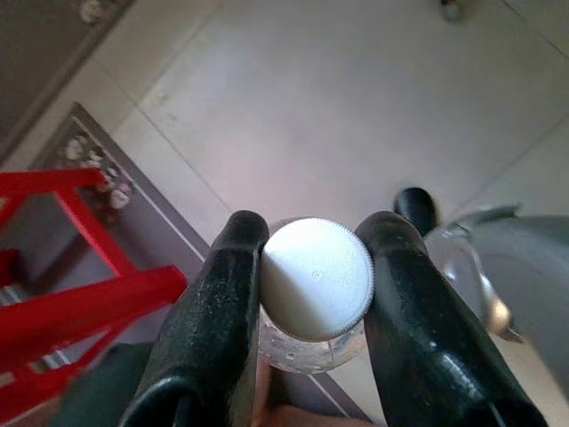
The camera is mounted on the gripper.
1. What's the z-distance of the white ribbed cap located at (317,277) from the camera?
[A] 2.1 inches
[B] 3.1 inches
B
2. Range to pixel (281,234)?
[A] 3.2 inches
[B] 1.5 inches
A
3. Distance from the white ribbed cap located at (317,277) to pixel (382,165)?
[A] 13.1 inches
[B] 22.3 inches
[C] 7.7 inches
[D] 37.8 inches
B
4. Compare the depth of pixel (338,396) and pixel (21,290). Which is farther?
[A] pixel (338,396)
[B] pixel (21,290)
B
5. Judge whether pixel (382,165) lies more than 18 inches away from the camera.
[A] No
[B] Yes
B
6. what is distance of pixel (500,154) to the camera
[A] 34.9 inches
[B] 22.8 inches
B
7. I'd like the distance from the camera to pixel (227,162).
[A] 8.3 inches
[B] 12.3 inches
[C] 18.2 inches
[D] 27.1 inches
D
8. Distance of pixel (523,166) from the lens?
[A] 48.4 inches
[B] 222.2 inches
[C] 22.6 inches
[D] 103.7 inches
C
